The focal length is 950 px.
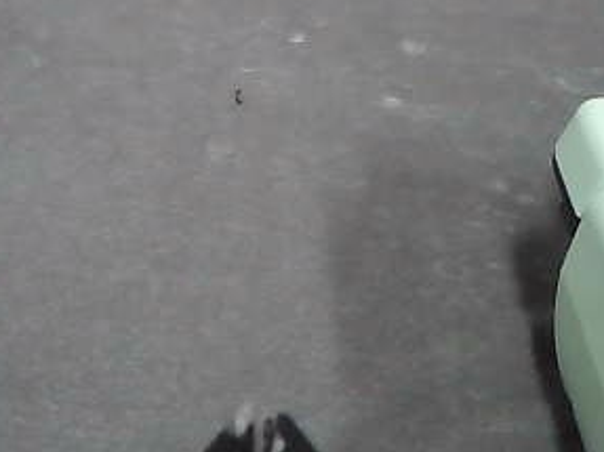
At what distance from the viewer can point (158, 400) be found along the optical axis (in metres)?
0.290

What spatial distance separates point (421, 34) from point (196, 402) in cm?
32.3

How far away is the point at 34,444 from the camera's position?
0.272 metres

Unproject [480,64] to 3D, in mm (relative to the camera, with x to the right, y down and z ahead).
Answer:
(97, -88, 524)

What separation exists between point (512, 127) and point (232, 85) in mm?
138

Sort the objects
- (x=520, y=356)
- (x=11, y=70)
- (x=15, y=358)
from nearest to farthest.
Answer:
(x=15, y=358) < (x=520, y=356) < (x=11, y=70)

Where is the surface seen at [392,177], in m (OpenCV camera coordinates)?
(0.039, -0.021, 0.415)

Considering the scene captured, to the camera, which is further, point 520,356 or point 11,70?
point 11,70

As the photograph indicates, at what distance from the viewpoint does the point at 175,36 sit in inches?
20.33

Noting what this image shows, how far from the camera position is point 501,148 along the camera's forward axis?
1.464 feet

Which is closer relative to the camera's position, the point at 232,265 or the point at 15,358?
the point at 15,358

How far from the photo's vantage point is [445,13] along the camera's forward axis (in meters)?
0.583

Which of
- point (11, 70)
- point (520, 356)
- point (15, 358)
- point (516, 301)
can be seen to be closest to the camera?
point (15, 358)

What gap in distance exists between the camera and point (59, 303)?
0.323 m

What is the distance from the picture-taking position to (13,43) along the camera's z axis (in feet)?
1.614

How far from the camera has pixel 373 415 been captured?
295 millimetres

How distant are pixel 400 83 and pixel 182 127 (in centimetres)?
12.5

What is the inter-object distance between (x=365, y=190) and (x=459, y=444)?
142 millimetres

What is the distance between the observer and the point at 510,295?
1.160 ft

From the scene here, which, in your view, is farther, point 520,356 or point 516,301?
point 516,301

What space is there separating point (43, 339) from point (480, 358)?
0.474 feet

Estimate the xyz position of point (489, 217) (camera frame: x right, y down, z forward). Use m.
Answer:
(0.076, -0.003, 0.395)

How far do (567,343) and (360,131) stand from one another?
18.4 cm
